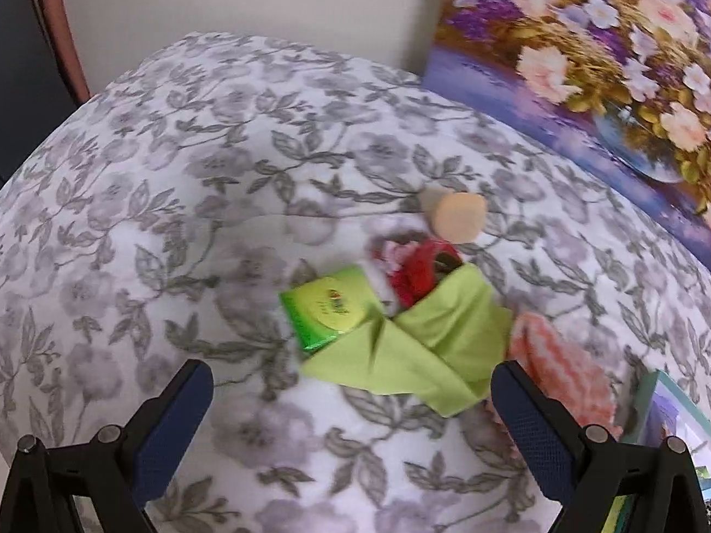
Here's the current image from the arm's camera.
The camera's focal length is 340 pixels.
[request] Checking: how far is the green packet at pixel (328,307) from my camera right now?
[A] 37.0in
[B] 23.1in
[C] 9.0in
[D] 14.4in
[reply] [C] 9.0in
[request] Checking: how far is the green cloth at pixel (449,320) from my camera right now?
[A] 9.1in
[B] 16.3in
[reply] [A] 9.1in
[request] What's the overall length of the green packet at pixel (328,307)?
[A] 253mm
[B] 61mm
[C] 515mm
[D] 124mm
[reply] [B] 61mm
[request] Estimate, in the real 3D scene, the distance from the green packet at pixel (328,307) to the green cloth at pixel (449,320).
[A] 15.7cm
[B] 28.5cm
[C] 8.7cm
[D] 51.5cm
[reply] [C] 8.7cm
